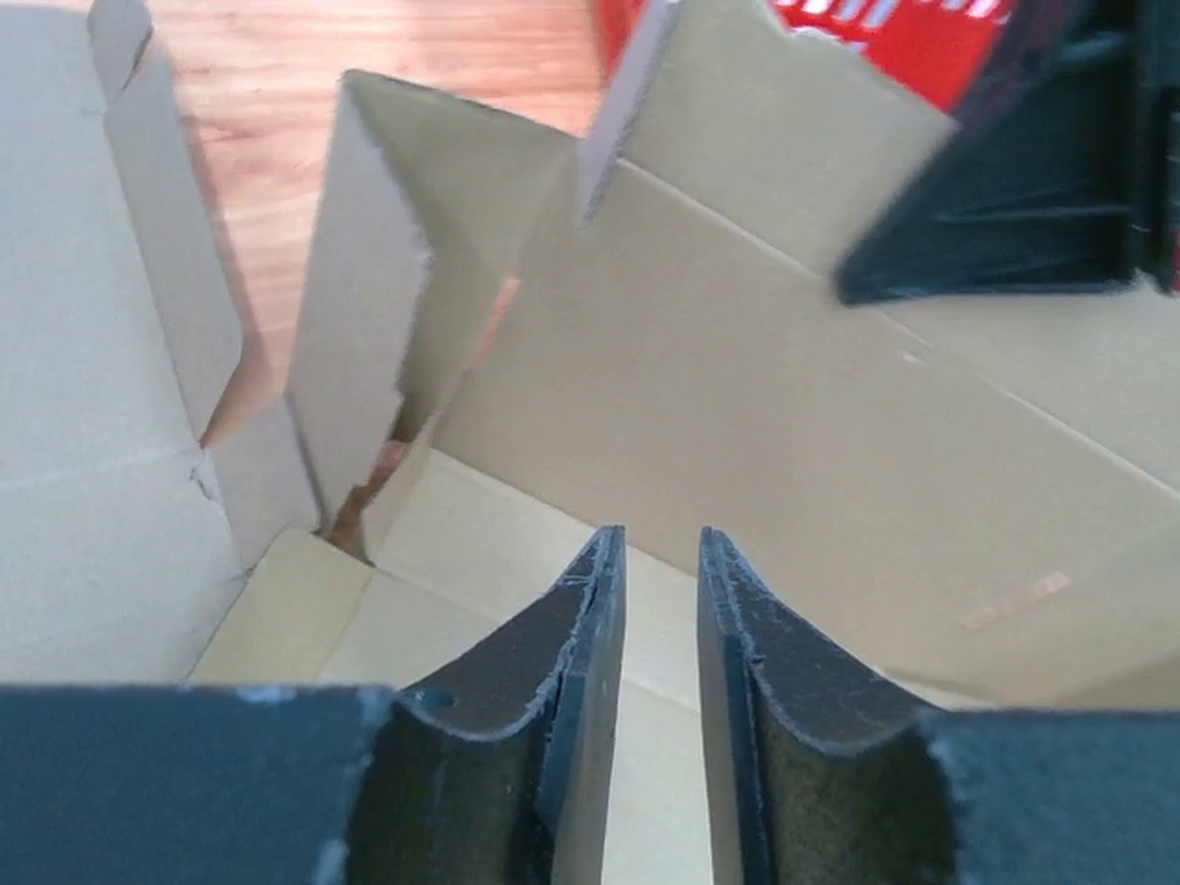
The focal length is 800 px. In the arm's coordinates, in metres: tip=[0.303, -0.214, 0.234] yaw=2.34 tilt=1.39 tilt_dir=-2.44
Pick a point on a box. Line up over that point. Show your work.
Box: at (1068, 502)
Going straight down, the gripper lands at: (475, 724)
Offset right in the image ≈ 0.187 m
Offset up in the image ≈ 0.068 m
Image right, in the arm's axes = (cos(yaw), sin(yaw)) = (cos(2.34), sin(2.34)) = (-0.696, 0.718)
Image up, in the arm's axes = (-sin(yaw), cos(yaw)) = (-0.718, -0.696)
Move = offset right · image right + offset up · image up = 0.187 · (-0.696, 0.718) + 0.068 · (-0.718, -0.696) = (-0.179, 0.087) m
Target = tip + move = (0.303, -0.214) + (-0.179, 0.087) = (0.124, -0.127) m
Distance to move = √((-0.179)² + 0.087²) = 0.199 m
Lined up already (within 0.02 m)? 0.199 ≥ 0.02, so no
